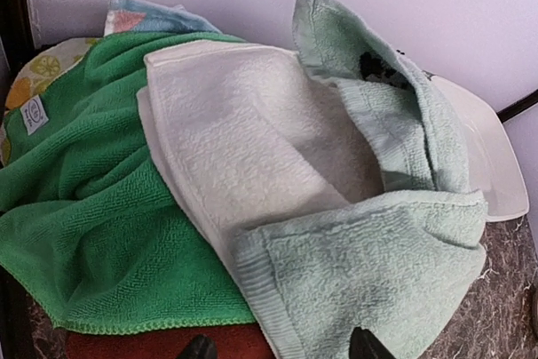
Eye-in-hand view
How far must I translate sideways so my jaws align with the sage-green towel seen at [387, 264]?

46 mm right

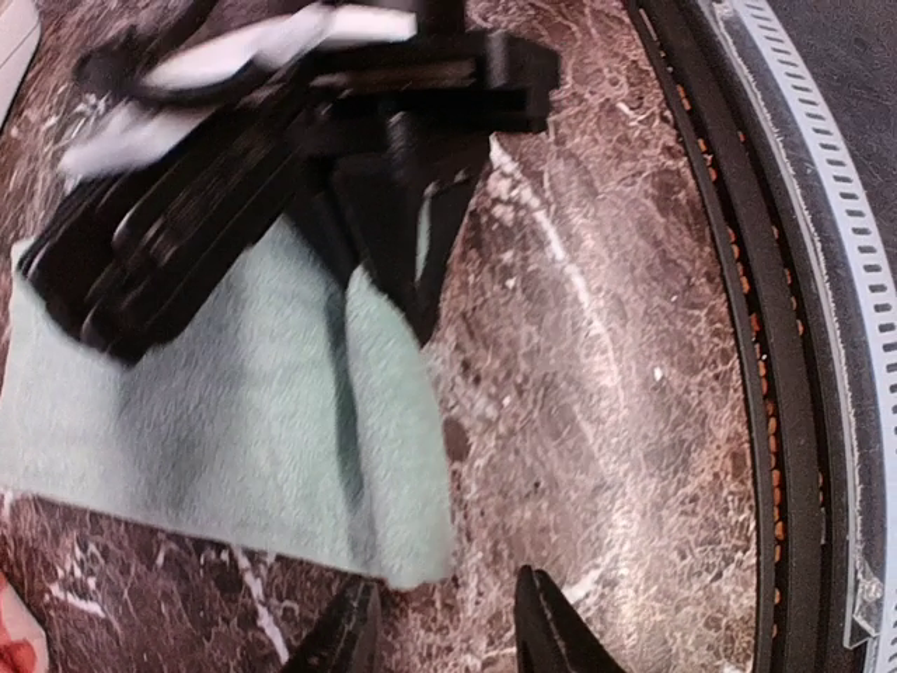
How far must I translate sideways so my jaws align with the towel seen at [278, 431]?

60 mm left

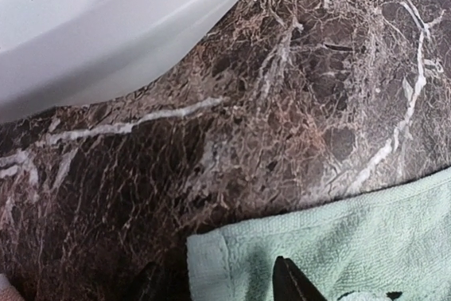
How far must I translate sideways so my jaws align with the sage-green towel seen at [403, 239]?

90 mm right

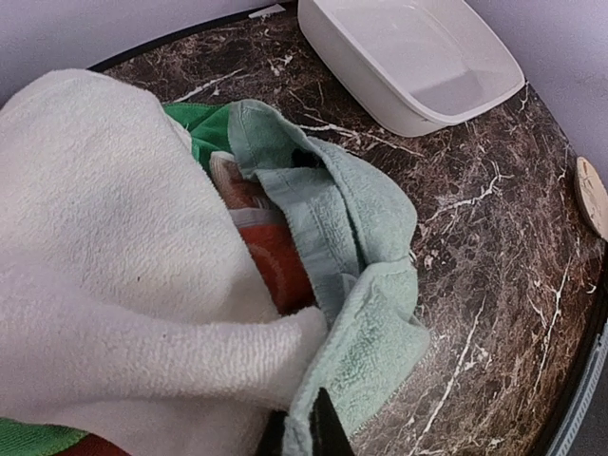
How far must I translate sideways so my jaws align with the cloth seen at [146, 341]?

47 mm left

